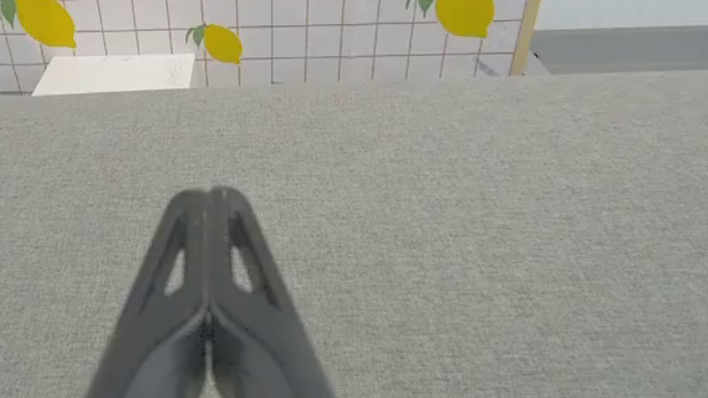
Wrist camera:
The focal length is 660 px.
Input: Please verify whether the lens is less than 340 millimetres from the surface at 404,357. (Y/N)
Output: Y.
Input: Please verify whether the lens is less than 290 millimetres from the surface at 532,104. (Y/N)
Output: N.
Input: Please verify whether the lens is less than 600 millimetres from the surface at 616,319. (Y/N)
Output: Y.
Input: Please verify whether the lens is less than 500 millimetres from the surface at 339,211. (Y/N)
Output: Y.
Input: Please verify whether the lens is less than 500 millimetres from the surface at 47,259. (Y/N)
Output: Y.
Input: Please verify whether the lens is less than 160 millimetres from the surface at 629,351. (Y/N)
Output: N.
